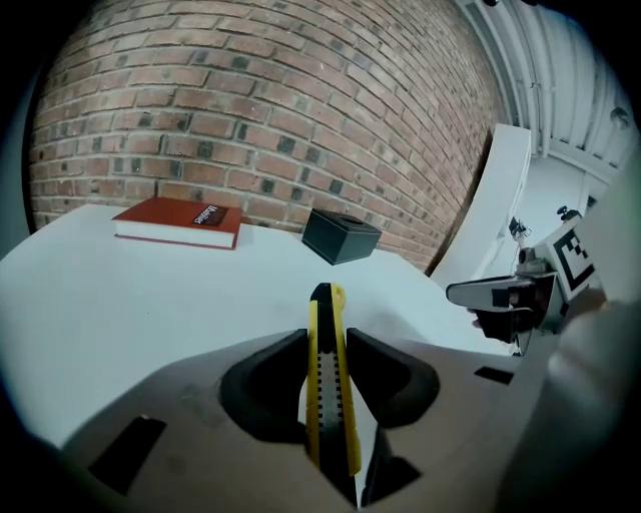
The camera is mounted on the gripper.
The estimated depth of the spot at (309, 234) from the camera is 0.37 meters.
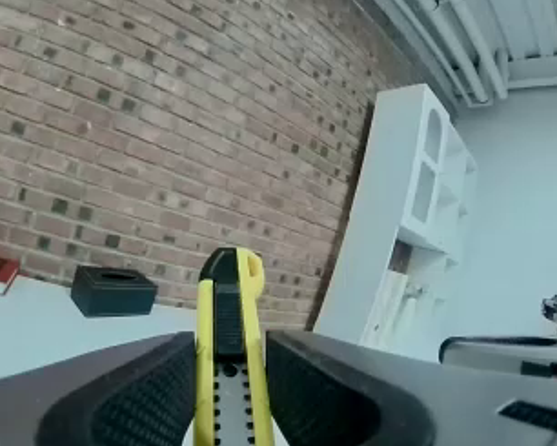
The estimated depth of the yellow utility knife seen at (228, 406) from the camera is 0.10 meters.
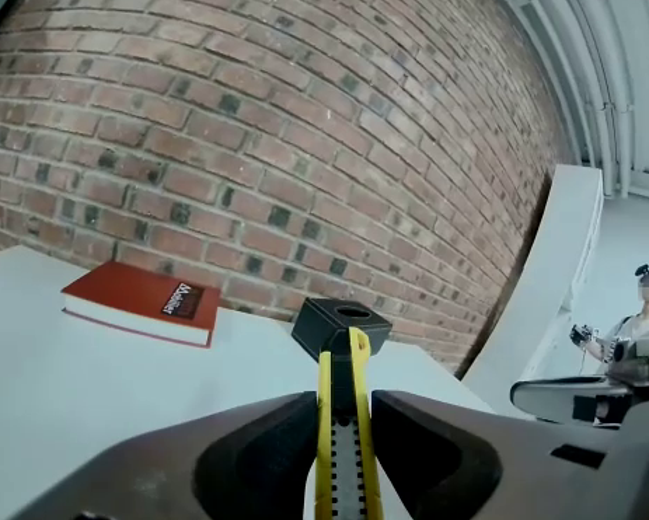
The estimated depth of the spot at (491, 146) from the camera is 0.61 meters.
